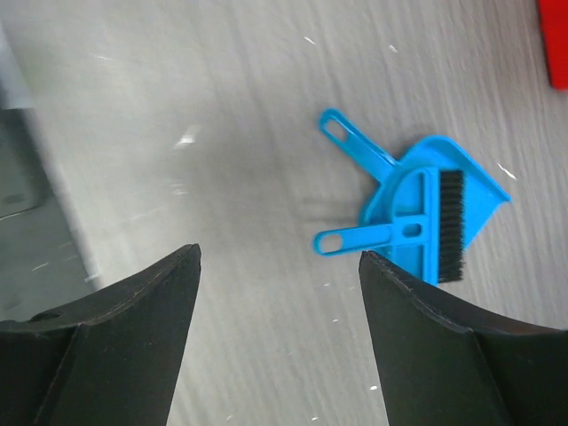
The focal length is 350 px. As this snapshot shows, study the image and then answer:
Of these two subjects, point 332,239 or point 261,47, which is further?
point 332,239

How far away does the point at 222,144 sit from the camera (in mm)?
272

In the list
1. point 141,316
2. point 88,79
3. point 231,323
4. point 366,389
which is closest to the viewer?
point 141,316

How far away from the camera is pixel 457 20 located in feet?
0.970

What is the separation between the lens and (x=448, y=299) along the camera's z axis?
9.0cm

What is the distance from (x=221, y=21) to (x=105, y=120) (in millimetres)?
114

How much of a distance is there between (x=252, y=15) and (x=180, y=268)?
22.2 cm

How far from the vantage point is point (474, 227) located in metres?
0.317

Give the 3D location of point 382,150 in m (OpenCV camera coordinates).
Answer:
(0.076, -0.049, 0.274)

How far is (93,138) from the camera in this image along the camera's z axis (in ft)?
0.834

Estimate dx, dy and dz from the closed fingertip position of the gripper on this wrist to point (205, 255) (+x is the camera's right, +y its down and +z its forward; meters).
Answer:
(-0.061, 0.016, 0.130)

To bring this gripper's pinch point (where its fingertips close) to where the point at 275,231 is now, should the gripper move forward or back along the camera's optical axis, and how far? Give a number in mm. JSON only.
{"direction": "forward", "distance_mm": 139}

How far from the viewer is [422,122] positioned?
0.987 ft

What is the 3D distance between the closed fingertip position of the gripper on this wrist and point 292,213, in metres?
0.141

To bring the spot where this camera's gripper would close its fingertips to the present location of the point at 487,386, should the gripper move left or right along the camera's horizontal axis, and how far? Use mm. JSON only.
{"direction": "right", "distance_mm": 38}

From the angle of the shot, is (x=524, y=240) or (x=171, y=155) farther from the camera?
(x=524, y=240)

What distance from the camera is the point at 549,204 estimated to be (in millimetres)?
336

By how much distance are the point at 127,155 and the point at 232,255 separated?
111 mm

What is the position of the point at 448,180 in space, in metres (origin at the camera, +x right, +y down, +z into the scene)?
(0.142, -0.028, 0.300)

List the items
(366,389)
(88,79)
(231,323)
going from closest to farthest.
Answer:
1. (88,79)
2. (231,323)
3. (366,389)

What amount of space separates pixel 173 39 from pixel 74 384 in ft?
0.836

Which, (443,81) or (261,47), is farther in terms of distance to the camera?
(443,81)

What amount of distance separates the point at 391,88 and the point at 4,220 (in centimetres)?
31.5

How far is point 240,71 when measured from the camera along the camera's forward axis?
26.8 centimetres

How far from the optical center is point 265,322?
29.6cm

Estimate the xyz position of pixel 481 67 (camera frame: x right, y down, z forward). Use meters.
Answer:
(0.174, -0.128, 0.305)

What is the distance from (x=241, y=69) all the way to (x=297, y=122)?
0.059 m
